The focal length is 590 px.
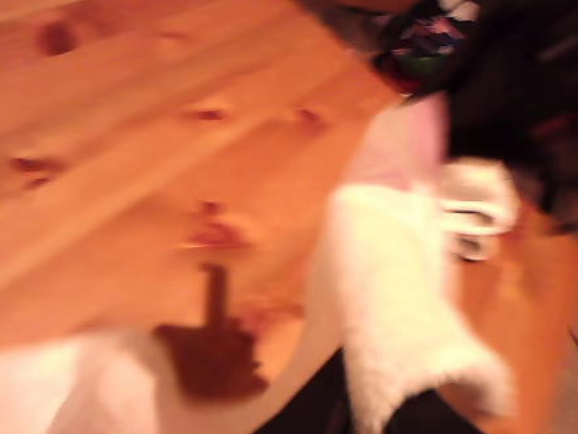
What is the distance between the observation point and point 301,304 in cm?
45.1

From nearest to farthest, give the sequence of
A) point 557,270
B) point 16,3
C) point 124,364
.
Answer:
point 124,364 < point 16,3 < point 557,270

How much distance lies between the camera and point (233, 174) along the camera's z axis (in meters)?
0.50

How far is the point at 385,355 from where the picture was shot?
10.3 centimetres

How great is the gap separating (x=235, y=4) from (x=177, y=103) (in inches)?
7.49

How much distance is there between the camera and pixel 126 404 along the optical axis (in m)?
0.35

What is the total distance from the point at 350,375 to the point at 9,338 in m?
0.30

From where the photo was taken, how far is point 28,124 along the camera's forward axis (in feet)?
1.47

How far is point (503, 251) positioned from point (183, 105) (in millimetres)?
349

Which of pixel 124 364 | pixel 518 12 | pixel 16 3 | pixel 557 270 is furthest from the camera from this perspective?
pixel 557 270

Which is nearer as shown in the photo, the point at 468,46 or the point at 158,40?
the point at 468,46

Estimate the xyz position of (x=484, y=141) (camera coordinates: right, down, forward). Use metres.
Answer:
(0.082, -0.032, 0.243)

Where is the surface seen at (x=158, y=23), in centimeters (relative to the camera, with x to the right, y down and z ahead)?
(-12.1, -18.2, 58.1)

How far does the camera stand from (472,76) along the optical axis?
24.2 centimetres

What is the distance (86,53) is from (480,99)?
15.04 inches

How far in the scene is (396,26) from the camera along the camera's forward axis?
1.19 meters

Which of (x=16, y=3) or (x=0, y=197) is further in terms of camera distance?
(x=16, y=3)

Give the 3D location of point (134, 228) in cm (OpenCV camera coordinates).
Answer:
(-10.7, 0.8, 43.1)

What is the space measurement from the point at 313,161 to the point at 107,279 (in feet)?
0.76

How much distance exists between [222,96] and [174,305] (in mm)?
228

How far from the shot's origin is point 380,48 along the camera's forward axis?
46.58 inches

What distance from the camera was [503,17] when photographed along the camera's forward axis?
229 millimetres

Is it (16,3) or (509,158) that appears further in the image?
(16,3)
